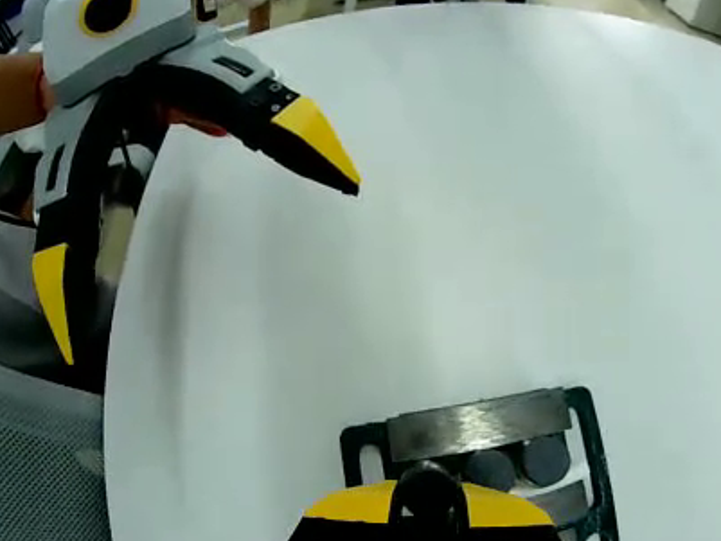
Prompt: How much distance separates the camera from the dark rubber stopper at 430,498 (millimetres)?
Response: 106 mm

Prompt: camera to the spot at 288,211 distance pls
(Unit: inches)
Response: 10.7 in

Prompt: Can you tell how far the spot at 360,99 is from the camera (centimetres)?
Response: 32.5 cm

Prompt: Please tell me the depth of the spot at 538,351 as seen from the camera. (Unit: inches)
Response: 7.6 in

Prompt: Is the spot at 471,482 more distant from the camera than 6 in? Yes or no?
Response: no

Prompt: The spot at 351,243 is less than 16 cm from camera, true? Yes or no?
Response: no

